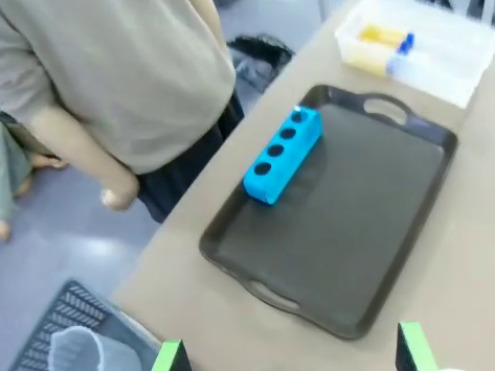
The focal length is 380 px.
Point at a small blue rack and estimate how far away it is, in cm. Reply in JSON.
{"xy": [276, 164], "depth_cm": 57.4}
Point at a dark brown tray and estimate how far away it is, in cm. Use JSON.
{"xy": [320, 255], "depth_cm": 55.9}
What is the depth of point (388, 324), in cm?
50.0
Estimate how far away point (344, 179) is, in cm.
60.2
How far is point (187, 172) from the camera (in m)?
0.791
